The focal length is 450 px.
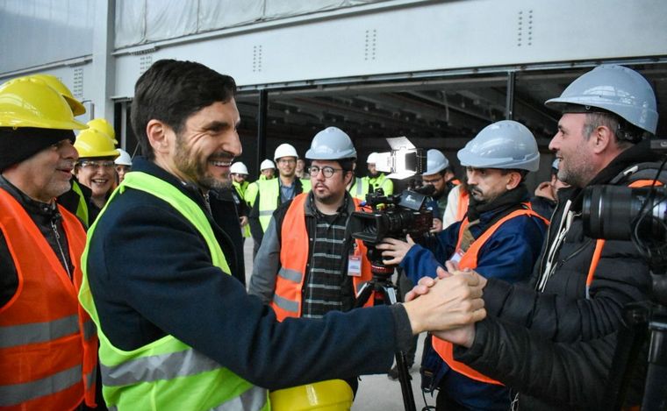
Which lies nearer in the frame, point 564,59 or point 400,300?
point 400,300

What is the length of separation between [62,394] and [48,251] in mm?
478

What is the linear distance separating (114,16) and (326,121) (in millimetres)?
6072

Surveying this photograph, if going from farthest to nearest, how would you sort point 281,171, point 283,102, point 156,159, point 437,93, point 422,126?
point 422,126 → point 283,102 → point 437,93 → point 281,171 → point 156,159

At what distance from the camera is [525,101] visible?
728 cm

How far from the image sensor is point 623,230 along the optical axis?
83 centimetres

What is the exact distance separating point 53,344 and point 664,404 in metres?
1.63

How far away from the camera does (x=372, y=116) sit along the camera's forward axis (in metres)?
10.7

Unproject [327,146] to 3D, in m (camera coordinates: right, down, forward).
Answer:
(-0.03, -0.36, 2.73)

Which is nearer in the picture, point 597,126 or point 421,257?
point 597,126

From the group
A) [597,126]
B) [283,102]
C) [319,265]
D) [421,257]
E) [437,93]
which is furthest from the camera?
[283,102]

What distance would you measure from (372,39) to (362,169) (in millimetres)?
13934

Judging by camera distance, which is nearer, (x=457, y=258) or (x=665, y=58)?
(x=457, y=258)

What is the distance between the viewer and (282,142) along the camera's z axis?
716 inches

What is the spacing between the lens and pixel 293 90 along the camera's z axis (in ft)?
20.1

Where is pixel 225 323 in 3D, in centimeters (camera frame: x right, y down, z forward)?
(-22, 24, 92)

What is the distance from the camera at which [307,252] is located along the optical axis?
242cm

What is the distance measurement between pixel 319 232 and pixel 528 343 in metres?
1.54

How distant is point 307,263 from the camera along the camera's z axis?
2.43 m

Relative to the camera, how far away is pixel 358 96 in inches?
314

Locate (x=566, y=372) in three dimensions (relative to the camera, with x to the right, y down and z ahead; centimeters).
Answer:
(54, 38, 104)

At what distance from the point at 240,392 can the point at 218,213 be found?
1.77ft

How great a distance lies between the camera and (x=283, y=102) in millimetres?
9453
